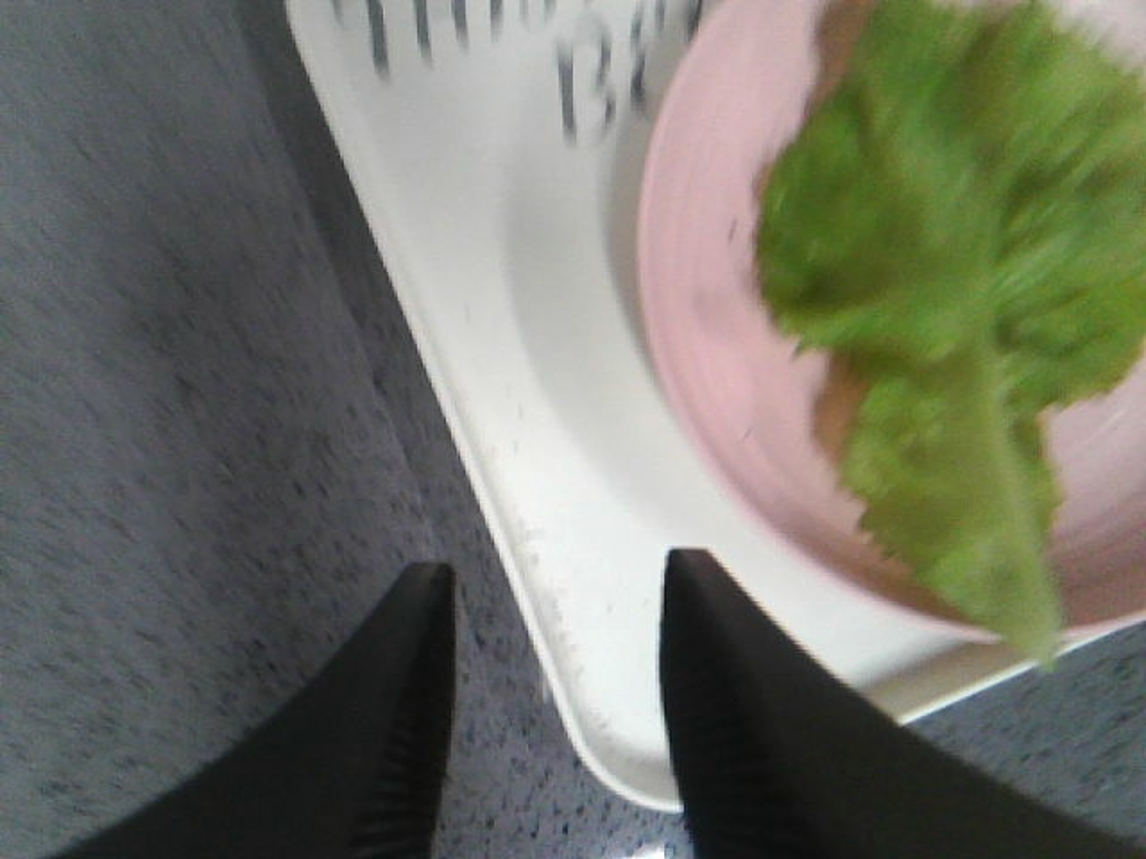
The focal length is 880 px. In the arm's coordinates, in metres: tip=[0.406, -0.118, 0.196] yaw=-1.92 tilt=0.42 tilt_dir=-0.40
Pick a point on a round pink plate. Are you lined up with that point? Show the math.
Round pink plate: pixel (738, 383)
Spot straight below the gripper: (532, 521)
Gap right in the image: about 0.056 m
Gap up in the image: about 0.039 m
Image right, in the arm's axes = (cos(yaw), sin(yaw)) = (cos(-1.92), sin(-1.92)) = (-0.342, -0.940)
Image up, in the arm's axes = (-sin(yaw), cos(yaw)) = (0.940, -0.342)
Move = gap right * image right + gap up * image up = 0.056 * (-0.342, -0.940) + 0.039 * (0.940, -0.342) = (0.018, -0.066) m
New position = tip + move = (0.406, -0.118) + (0.018, -0.066) = (0.424, -0.184) m
Distance to move = sqrt(0.018^2 + (-0.066)^2) = 0.068 m
Lined up (within 0.02 m)? 0.068 >= 0.02, so no
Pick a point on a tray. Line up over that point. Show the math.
Tray: pixel (491, 120)
Spot straight below the gripper: (532, 521)
Gap right in the image: about -0.013 m
Gap up in the image: about 0.112 m
Image right, in the arm's axes = (cos(yaw), sin(yaw)) = (cos(-1.92), sin(-1.92)) = (-0.342, -0.940)
Image up, in the arm's axes = (-sin(yaw), cos(yaw)) = (0.940, -0.342)
Move = gap right * image right + gap up * image up = -0.013 * (-0.342, -0.940) + 0.112 * (0.940, -0.342) = (0.110, -0.026) m
New position = tip + move = (0.406, -0.118) + (0.110, -0.026) = (0.516, -0.144) m
Distance to move = sqrt(0.110^2 + (-0.026)^2) = 0.113 m
Already lined up (within 0.02 m)? 0.113 >= 0.02, so no
